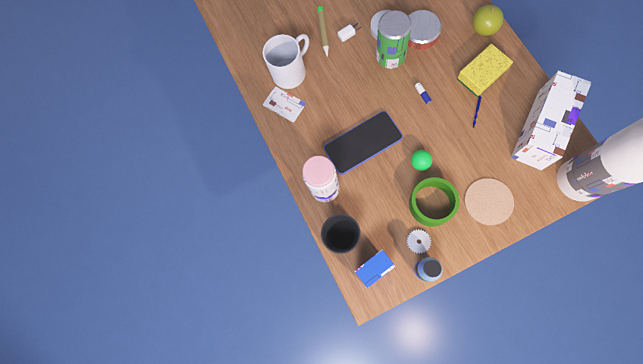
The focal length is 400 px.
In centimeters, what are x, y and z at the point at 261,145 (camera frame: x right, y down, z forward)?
(-27.1, -16.7, 183.7)

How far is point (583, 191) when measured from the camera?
2.475 ft

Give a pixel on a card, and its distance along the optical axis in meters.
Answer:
(284,104), 0.915 meters

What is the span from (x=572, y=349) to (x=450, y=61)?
4.188ft

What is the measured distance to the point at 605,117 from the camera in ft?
5.637

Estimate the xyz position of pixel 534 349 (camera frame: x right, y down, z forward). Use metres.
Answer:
(0.808, 0.638, 1.534)

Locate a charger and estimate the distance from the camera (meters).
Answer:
(347,32), 0.923 meters

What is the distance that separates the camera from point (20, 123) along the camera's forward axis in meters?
1.985

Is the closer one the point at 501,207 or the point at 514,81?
the point at 501,207

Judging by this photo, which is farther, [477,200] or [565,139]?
[477,200]

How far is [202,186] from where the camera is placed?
1818mm

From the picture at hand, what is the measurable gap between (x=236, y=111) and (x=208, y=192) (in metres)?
0.399

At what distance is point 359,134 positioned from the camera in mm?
873

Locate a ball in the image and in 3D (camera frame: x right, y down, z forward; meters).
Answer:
(421, 160), at (0.202, -0.043, 0.812)

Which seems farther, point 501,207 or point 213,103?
point 213,103

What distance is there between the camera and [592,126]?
5.626 ft

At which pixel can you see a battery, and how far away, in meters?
(423,93), 0.876 meters

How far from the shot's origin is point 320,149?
2.896ft

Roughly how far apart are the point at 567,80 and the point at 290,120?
558 mm

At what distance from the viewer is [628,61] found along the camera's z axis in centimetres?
176.7

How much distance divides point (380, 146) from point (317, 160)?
19.7 centimetres
